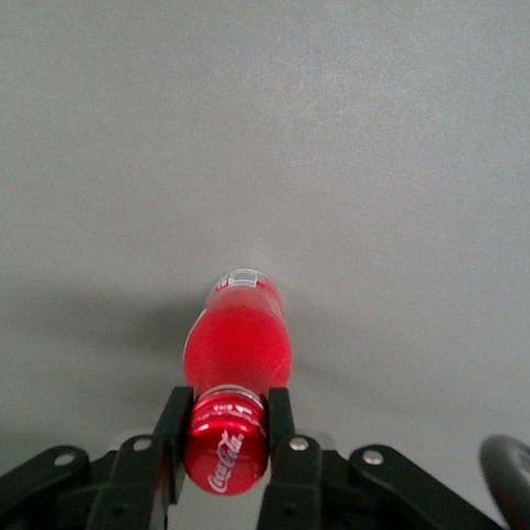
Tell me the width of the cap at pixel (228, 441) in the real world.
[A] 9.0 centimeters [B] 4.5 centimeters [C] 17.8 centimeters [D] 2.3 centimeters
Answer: D
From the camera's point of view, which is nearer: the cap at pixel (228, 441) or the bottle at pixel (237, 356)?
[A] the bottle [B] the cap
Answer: B
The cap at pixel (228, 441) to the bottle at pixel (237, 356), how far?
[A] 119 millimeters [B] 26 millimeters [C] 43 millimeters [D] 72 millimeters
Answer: C
